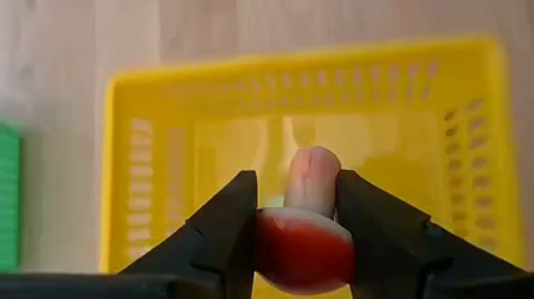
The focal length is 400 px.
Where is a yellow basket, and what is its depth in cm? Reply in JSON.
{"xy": [398, 103], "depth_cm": 18.1}
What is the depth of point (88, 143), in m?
0.239
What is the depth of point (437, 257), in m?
0.062
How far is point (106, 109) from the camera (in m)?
0.170
